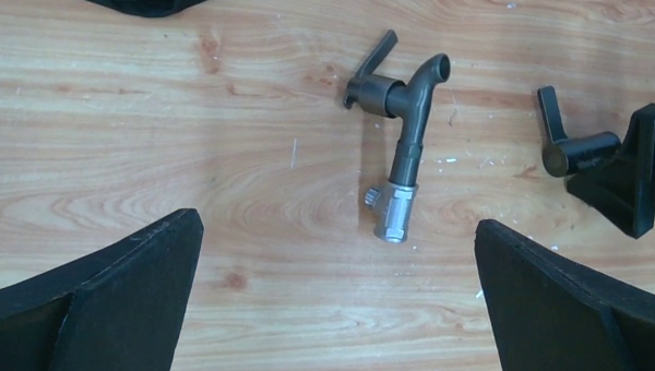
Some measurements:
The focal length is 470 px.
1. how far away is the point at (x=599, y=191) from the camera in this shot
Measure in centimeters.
37.3
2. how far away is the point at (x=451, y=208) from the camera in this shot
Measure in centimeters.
39.0
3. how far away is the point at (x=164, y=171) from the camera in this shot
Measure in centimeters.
34.0
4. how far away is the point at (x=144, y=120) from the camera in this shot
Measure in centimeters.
33.8
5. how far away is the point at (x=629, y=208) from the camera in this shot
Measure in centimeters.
35.1
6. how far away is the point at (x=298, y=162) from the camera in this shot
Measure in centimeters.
36.3
